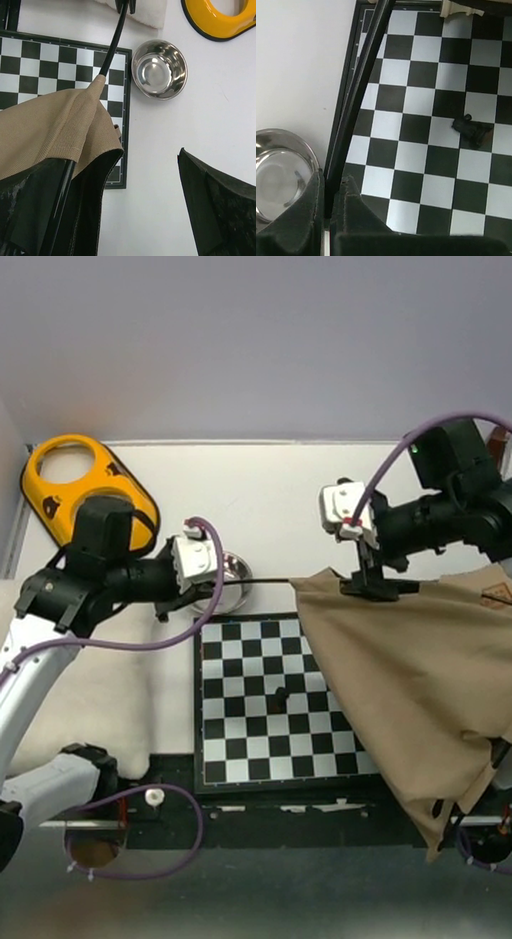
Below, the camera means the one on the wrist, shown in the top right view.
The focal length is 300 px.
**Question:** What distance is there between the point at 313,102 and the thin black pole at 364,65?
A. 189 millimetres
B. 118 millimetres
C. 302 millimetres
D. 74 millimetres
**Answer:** C. 302 millimetres

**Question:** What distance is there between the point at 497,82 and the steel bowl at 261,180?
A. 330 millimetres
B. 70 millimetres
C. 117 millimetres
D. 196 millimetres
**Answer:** A. 330 millimetres

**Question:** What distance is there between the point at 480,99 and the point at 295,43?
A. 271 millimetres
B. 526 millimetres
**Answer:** A. 271 millimetres

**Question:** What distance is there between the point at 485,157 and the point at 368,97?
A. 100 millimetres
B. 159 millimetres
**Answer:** B. 159 millimetres

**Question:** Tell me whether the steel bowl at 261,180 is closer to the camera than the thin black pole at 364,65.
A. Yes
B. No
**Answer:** B. No

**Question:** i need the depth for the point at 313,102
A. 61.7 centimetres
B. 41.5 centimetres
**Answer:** B. 41.5 centimetres

